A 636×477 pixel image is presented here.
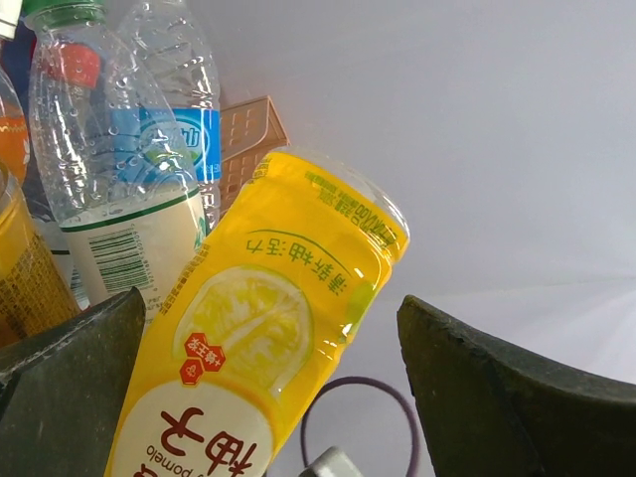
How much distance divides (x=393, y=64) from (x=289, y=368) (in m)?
0.543

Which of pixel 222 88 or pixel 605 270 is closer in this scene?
pixel 222 88

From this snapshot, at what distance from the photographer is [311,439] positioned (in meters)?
1.083

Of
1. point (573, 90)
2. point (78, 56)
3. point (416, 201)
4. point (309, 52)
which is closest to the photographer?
point (78, 56)

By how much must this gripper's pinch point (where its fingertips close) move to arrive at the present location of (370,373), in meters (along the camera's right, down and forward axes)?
(0.149, 0.325, 0.968)

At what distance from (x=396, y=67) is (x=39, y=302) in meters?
0.563

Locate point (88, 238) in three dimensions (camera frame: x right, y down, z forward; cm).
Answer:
(-9.3, 0.0, 16.6)

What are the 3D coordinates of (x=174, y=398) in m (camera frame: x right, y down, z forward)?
(-0.044, 0.050, 0.128)

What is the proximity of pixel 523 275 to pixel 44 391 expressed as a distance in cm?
113.5

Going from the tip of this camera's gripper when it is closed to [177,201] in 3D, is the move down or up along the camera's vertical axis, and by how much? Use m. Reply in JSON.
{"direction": "up", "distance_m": 0.036}

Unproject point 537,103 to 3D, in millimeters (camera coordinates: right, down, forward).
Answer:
(313, -193, 650)

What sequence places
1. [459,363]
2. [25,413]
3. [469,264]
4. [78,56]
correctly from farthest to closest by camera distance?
[469,264] > [78,56] > [459,363] > [25,413]

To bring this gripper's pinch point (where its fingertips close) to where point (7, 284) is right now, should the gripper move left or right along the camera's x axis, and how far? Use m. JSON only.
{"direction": "left", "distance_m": 0.068}

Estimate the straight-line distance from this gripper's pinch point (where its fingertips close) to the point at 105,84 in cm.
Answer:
11.4

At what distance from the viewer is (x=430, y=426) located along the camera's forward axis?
117mm

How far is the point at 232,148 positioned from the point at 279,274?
0.439 metres

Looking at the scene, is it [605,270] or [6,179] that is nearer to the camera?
[6,179]

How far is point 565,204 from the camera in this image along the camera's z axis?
2.768 ft

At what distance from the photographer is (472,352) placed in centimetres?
9.3

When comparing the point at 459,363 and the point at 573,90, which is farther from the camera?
the point at 573,90

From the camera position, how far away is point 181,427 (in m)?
0.128

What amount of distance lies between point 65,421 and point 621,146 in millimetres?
852

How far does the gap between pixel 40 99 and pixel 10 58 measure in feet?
0.073

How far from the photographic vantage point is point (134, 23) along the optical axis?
0.222 m

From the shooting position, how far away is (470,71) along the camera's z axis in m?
0.602

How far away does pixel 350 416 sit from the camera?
3.540 ft

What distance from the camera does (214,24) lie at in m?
0.524
